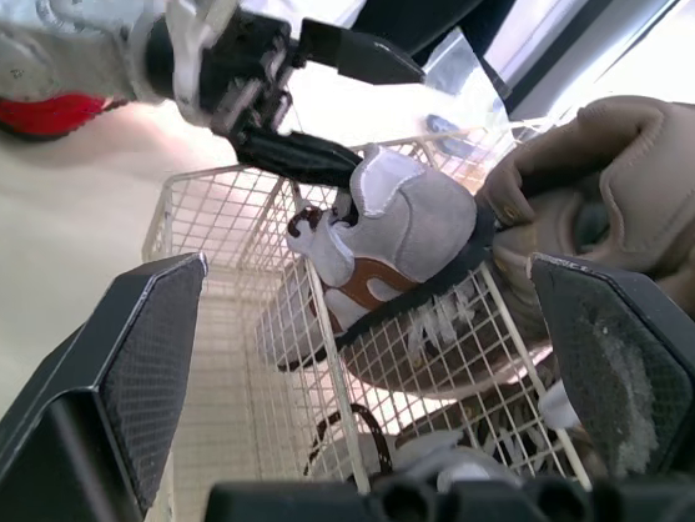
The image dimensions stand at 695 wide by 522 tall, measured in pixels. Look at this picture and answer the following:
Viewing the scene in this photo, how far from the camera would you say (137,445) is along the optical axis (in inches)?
2.70

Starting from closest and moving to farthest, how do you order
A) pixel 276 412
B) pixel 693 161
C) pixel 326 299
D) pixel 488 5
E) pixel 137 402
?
pixel 137 402 < pixel 693 161 < pixel 326 299 < pixel 276 412 < pixel 488 5

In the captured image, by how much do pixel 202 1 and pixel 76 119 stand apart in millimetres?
226

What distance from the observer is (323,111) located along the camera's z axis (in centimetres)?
60.5

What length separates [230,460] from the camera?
0.996 ft

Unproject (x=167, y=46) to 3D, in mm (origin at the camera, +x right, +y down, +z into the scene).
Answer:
(-93, -110, 245)

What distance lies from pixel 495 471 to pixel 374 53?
209 mm

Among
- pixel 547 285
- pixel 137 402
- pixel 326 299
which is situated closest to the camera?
pixel 137 402

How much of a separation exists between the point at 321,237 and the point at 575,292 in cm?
15.0

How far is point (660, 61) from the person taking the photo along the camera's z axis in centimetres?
99.8

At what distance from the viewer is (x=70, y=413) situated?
5.9 centimetres

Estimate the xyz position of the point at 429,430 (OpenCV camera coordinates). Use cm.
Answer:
(4.5, 9.2, 26.9)

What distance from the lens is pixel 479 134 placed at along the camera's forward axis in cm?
30.5

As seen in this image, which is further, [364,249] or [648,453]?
[364,249]

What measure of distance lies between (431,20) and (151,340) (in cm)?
99.8

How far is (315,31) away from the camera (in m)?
0.263

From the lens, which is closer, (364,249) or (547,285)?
(547,285)

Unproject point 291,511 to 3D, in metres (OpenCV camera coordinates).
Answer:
(-0.005, 0.023, 0.044)

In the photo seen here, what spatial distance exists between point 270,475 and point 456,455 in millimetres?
174

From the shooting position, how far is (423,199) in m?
0.203

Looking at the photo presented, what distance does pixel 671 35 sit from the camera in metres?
0.974

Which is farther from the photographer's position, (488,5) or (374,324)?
(488,5)

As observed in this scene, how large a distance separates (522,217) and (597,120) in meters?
0.058
